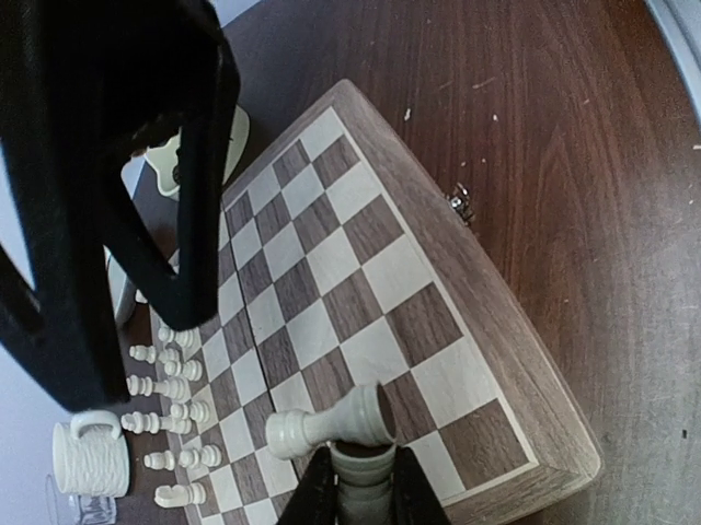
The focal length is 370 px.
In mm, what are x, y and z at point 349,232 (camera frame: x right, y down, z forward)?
(-6, -23, 205)

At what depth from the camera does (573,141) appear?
0.550ft

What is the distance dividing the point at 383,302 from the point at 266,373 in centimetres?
8.9

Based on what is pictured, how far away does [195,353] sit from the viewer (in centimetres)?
26.3

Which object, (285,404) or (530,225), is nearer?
(530,225)

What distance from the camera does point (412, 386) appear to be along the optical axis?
16.1 cm

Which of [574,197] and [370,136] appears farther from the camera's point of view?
[370,136]

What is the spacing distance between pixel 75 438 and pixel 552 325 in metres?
0.47

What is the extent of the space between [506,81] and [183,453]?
334 millimetres

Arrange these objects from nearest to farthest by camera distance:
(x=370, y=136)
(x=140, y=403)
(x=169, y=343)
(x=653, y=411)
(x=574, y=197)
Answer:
1. (x=653, y=411)
2. (x=574, y=197)
3. (x=370, y=136)
4. (x=169, y=343)
5. (x=140, y=403)

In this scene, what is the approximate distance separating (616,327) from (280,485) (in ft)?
0.64

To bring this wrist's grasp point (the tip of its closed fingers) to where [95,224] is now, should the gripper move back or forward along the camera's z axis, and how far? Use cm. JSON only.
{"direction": "back", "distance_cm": 5.0}

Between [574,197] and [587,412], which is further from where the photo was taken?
[574,197]

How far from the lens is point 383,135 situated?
212 mm

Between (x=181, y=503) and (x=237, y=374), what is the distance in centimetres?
10.9

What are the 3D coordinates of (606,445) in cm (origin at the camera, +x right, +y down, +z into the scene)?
(10.8, 7.6, 12.5)

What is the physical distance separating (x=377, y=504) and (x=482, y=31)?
28.5cm

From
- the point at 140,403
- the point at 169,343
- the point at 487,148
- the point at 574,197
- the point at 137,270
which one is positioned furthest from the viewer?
the point at 140,403

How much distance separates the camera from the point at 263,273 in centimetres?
23.8

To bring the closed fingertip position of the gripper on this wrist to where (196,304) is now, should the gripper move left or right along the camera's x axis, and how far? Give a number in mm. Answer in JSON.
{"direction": "left", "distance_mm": 47}

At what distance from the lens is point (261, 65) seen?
0.39m

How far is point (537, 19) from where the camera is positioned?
7.69 inches

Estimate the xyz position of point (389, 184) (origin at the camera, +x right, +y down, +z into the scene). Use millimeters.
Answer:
(16, -49, 199)

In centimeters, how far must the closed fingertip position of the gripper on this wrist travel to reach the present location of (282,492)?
12.7

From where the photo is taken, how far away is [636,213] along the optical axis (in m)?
0.14

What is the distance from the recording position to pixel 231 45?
1.588ft

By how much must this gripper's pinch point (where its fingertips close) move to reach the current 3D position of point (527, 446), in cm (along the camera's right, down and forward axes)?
(6.5, 1.6, 3.3)
